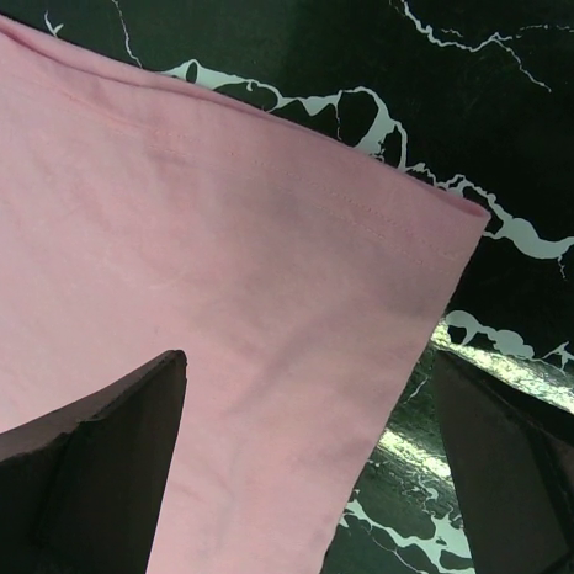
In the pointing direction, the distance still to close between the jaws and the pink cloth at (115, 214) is 7.8 centimeters.
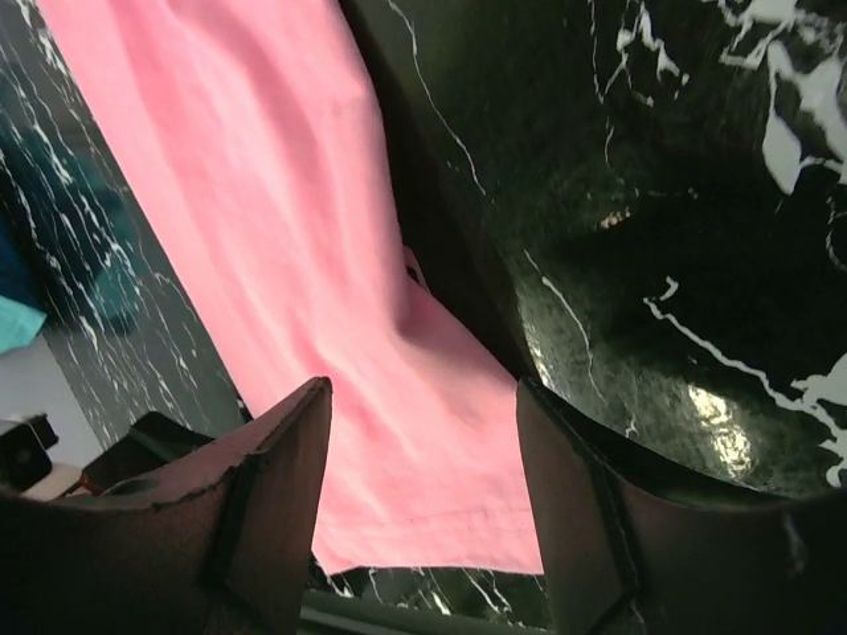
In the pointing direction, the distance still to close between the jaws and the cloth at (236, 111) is 12.5 centimeters.
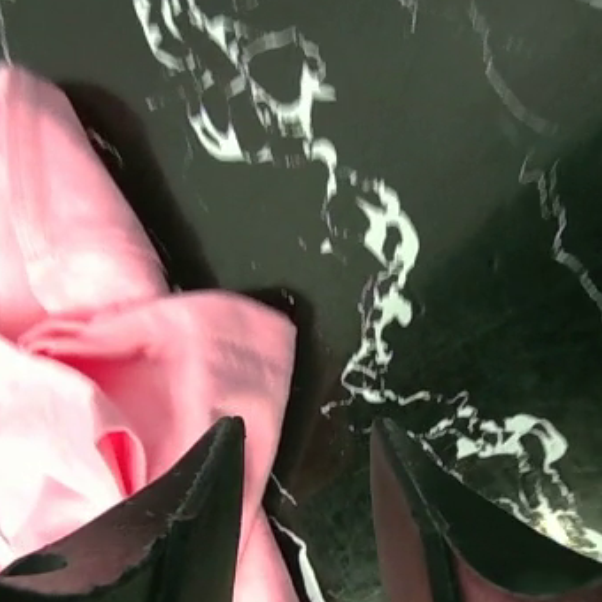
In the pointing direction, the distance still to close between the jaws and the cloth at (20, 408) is 7.6 centimeters.
